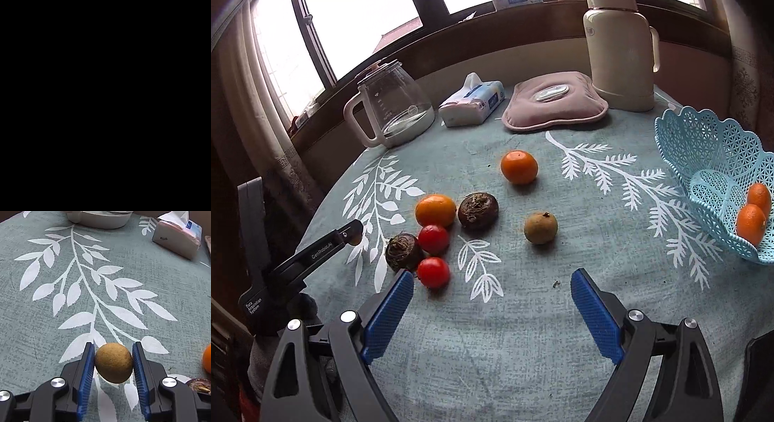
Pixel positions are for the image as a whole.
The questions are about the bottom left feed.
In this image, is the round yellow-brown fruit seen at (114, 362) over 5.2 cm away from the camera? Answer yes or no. yes
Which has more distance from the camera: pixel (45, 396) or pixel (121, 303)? pixel (121, 303)
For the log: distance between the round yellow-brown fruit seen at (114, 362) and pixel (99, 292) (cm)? 10.6
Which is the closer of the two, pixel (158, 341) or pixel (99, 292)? pixel (158, 341)
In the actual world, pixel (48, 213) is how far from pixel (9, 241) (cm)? 14.4
